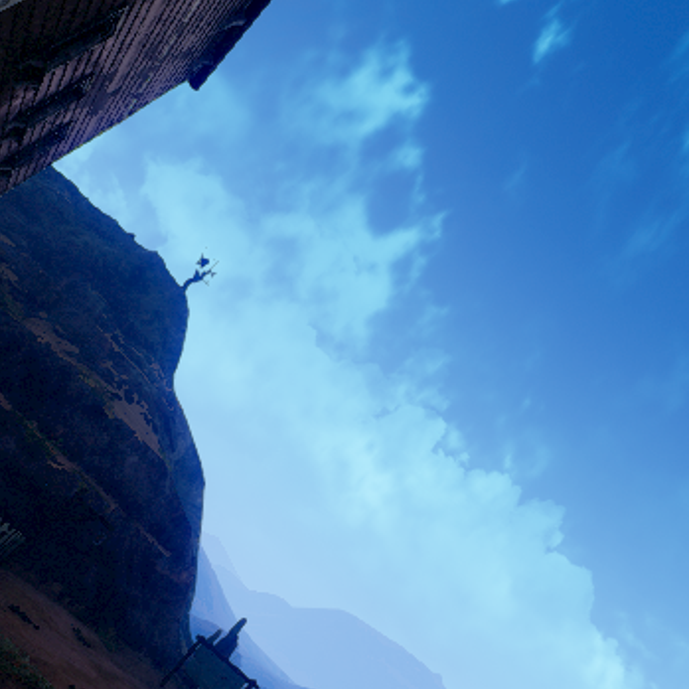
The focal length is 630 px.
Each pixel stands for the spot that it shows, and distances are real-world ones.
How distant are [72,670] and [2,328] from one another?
61.8 feet

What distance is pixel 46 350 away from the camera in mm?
29752

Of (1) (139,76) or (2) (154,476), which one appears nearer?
(1) (139,76)

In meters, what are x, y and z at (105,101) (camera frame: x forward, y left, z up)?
(12.88, 4.16, 4.13)

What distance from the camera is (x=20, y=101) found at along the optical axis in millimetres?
9761

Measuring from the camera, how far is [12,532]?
1903 cm

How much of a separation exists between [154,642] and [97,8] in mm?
25294

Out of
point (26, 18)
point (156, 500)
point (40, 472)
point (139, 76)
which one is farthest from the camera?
point (156, 500)

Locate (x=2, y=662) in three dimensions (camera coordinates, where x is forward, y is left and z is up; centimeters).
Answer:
(978, 528, -504)

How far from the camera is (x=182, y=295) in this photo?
181ft

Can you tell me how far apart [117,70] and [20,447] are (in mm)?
15420

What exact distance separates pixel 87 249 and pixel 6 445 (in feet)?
92.7

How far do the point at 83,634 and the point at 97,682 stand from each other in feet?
16.1

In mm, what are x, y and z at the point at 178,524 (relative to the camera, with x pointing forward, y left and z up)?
(30562, 7872, -8971)

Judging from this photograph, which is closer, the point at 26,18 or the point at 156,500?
the point at 26,18

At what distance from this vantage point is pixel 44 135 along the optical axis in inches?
478

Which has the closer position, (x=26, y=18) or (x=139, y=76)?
(x=26, y=18)

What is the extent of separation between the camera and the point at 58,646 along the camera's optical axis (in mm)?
14680

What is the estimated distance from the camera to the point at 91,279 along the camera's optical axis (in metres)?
46.3

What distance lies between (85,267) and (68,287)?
4.62 meters

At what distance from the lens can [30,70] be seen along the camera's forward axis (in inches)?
351

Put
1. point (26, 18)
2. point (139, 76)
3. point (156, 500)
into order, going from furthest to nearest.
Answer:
point (156, 500), point (139, 76), point (26, 18)

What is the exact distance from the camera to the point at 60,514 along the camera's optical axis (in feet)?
64.2
